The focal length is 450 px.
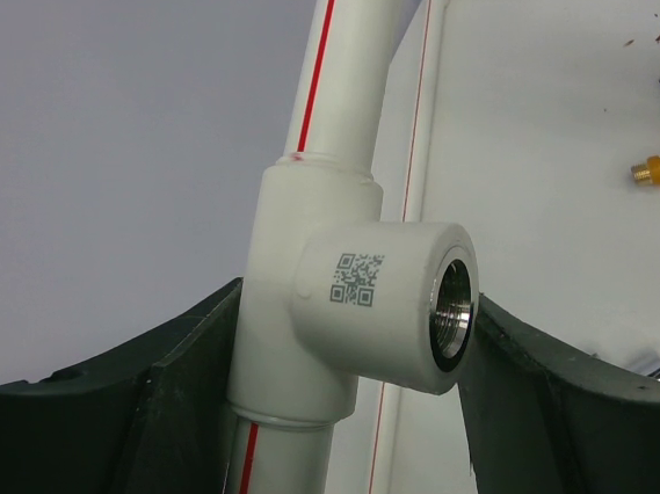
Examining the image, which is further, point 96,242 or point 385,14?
point 96,242

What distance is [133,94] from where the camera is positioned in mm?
445

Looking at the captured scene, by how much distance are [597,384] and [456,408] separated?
432mm

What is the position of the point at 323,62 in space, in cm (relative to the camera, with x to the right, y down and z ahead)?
(-0.2, -4.9, 11.8)

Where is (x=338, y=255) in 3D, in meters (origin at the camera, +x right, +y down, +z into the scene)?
(0.002, 0.002, 0.099)

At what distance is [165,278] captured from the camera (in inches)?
21.80

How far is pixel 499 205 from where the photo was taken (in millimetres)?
478

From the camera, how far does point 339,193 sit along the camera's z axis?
0.357 feet

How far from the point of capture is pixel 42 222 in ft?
1.44

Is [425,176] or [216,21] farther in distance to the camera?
[425,176]

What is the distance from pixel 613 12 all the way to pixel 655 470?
0.54 metres

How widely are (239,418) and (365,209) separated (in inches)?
2.34

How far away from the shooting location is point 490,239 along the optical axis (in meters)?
0.48

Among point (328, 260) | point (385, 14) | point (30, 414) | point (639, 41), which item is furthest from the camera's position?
point (639, 41)

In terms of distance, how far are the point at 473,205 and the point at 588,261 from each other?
0.13m

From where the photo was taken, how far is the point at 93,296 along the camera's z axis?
19.84 inches

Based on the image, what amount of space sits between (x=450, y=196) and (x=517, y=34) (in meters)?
0.20

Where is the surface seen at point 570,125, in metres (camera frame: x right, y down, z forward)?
(0.246, -0.124, 0.449)

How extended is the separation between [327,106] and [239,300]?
5.8 centimetres

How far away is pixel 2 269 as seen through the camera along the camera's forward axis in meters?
0.43

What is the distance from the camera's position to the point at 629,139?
41.2cm

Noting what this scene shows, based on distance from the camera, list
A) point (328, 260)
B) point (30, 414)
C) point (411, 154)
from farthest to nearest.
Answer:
point (411, 154) → point (328, 260) → point (30, 414)
